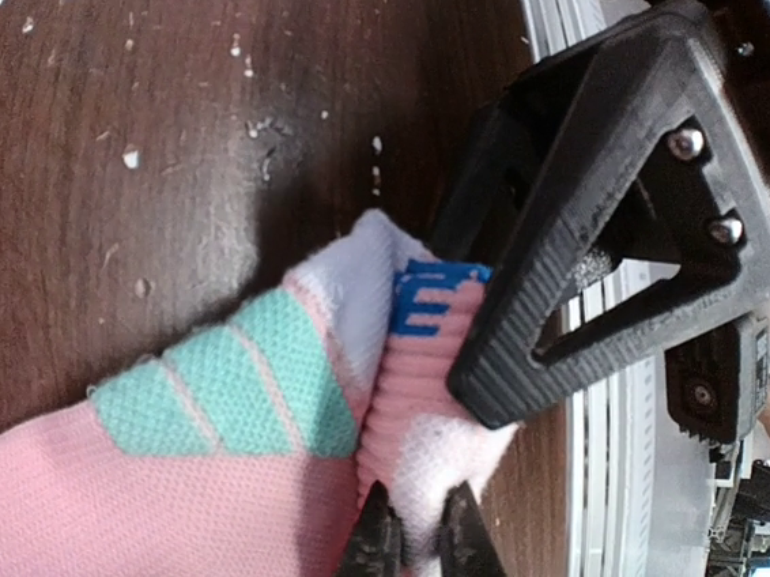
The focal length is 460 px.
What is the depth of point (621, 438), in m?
0.23
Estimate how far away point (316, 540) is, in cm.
8.8
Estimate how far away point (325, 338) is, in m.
0.09
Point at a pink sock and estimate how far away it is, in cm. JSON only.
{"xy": [425, 447], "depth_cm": 8.4}
